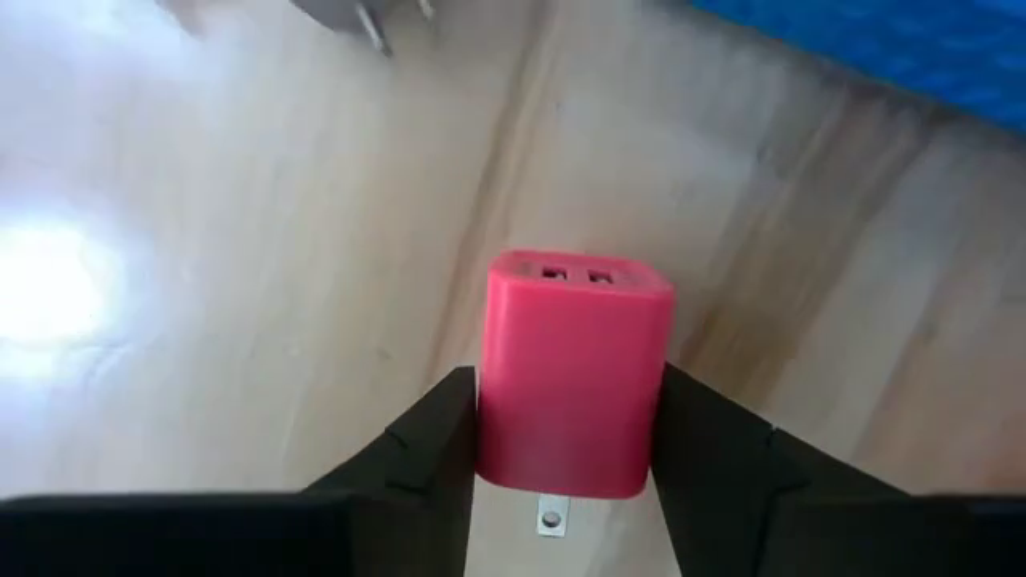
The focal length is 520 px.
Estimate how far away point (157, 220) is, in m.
0.14
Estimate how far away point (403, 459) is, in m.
0.07
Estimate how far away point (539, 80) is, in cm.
11.8
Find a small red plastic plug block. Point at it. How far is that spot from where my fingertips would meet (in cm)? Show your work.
Where the fingertips would meet: pixel (565, 384), depth ≈ 11.0 cm
Small red plastic plug block: pixel (579, 314), depth ≈ 8.6 cm
Forward = object depth - fingertip depth = 8.6 - 11.0 = -2.4 cm
Right of the fingertips ≈ 0.0 cm
Down from the fingertips ≈ -1.5 cm
Total distance = √(forward² + right² + down²) = √((-2.4)² + 0.0² + (-1.5)²) = 2.8 cm
